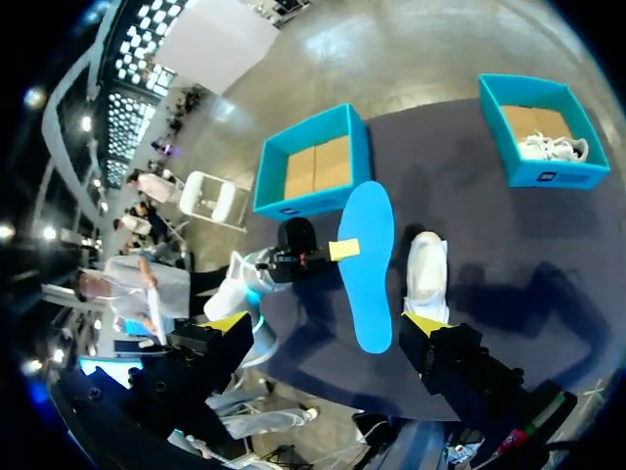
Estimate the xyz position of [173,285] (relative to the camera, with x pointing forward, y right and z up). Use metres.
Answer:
(1.162, -1.106, -0.322)

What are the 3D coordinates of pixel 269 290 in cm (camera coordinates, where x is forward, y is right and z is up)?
(39.3, -11.5, -9.9)

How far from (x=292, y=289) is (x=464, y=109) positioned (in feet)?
2.78

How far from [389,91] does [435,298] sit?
1.93 metres

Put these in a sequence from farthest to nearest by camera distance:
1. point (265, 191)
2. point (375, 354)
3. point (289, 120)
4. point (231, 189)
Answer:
point (289, 120)
point (231, 189)
point (265, 191)
point (375, 354)

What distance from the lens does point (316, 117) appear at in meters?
0.59

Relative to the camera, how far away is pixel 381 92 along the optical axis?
153.0 centimetres

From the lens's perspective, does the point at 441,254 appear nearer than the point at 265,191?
Yes

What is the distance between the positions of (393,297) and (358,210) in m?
0.32

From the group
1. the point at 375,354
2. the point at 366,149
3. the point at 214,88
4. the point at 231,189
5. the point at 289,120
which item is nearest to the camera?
the point at 375,354

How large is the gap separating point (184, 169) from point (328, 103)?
436.2 cm

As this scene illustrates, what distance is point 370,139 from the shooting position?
24.59 inches

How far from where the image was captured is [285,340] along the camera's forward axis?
2.245ft

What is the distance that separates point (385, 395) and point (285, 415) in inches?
56.13

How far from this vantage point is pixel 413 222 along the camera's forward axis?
1.687ft

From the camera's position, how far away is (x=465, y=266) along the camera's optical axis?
421mm

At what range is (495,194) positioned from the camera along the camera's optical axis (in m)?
0.39

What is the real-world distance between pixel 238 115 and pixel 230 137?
56.3 cm

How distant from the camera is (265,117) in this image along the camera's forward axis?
2507 millimetres

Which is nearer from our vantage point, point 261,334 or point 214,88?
point 261,334

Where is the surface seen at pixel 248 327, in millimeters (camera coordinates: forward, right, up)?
(107, -46, -51)

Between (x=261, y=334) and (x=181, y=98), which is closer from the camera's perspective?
(x=261, y=334)

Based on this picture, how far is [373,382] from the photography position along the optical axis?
48.8cm
